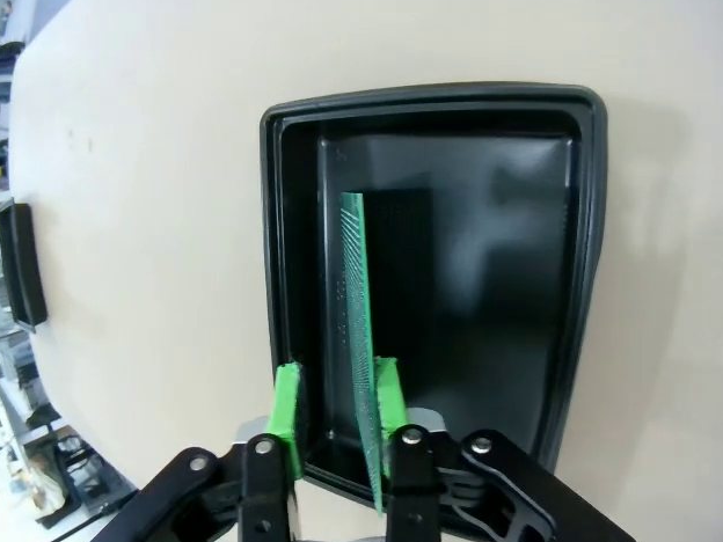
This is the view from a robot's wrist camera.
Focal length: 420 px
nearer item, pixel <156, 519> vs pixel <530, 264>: Pixel <156, 519>.
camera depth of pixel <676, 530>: 138 millimetres.
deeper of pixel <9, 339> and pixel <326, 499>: Pixel <9, 339>.
